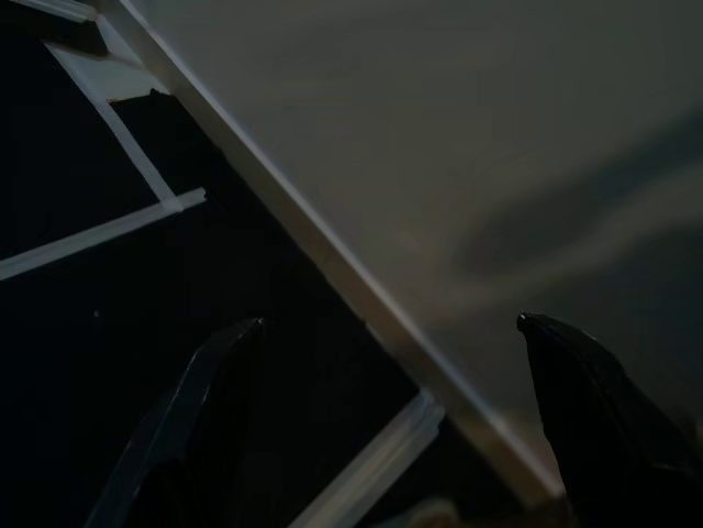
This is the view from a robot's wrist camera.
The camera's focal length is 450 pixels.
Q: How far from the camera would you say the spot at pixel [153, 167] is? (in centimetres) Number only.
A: 98.5
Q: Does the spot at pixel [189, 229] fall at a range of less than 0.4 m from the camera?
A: No
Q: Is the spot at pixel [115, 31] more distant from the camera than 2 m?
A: No
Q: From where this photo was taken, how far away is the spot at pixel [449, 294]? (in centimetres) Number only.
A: 78.4
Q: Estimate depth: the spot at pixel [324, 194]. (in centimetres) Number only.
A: 89.8
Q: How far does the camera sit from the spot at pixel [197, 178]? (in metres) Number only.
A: 1.015
